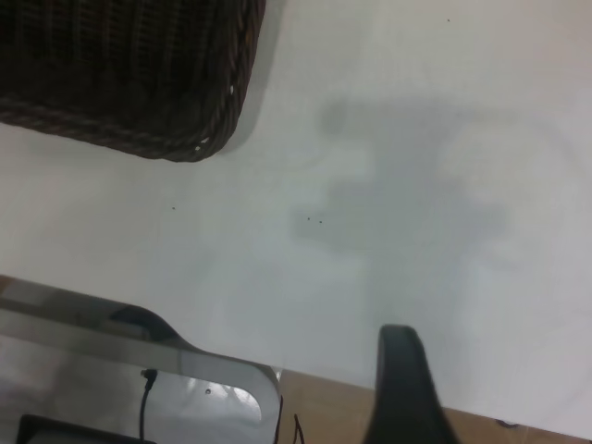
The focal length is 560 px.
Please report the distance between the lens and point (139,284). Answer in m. ~0.457 meters
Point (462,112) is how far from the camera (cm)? ~43.1 centimeters
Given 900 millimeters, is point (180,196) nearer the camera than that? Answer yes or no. yes
